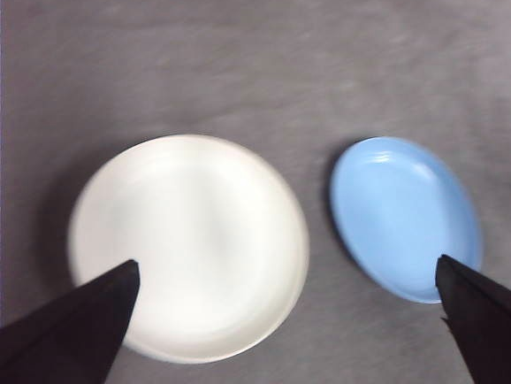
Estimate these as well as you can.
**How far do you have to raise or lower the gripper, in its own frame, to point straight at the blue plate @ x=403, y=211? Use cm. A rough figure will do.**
15 down

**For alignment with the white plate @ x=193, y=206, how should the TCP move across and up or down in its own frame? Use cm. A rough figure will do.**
10 left, then 10 down

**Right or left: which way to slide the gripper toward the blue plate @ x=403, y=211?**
right

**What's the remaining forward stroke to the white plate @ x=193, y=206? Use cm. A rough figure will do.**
25

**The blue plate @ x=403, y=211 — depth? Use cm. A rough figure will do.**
49

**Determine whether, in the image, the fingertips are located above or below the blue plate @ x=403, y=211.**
below

